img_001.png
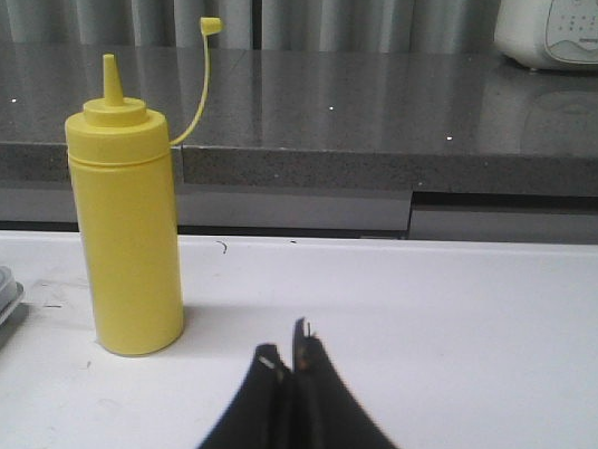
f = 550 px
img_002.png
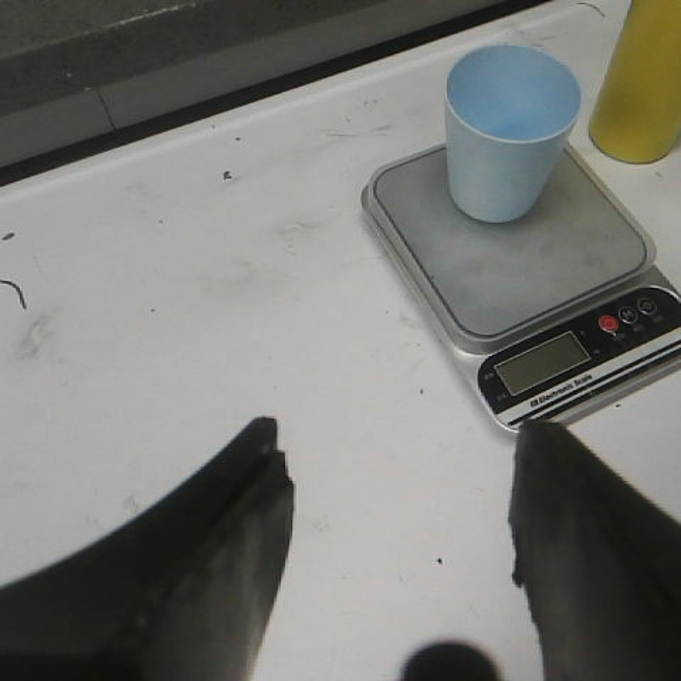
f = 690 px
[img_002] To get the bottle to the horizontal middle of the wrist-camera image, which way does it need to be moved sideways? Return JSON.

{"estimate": "left"}

